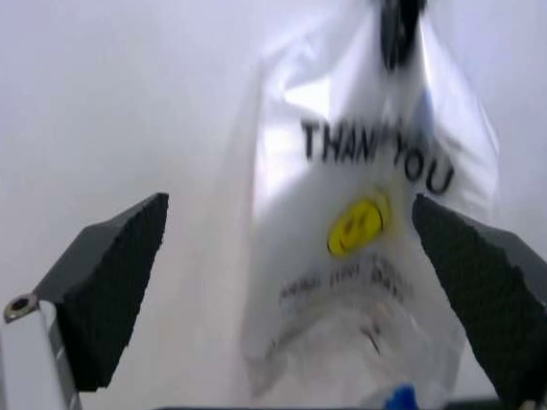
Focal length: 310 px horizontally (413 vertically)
Input: Compute the depth of the surface at (306, 334) in camera coordinates.
Output: 17.2 inches.
Input: Give the depth of the surface at (202, 318) relative to the camera.
Output: 17.2 inches.
Input: What's the depth of the surface at (444, 310) in this frame?
Output: 14.7 inches.
Input: please estimate depth for the surface at (518, 216)
Output: 20.0 inches.
Input: Tell me the distance from the viewpoint to the surface at (345, 352).
Output: 19.1 inches.
Input: The surface at (379, 272) — depth?
Output: 17.3 inches.
